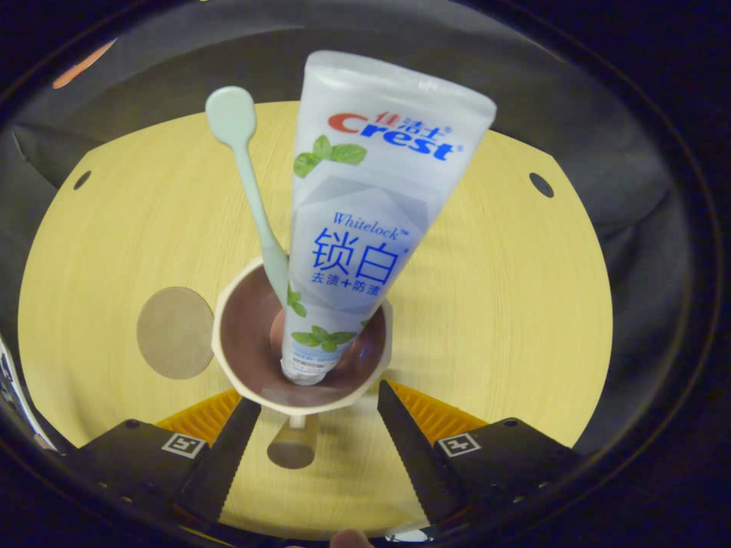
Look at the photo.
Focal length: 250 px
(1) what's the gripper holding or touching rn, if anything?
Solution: looks like the cup, between its jaws
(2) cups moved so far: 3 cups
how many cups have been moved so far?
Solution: 3 cups have been moved so far.
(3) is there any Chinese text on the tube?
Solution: Yes, there are Chinese characters printed on it.
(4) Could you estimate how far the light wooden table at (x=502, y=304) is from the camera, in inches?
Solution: 8.6
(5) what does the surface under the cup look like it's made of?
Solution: It looks like light-coloured wood.
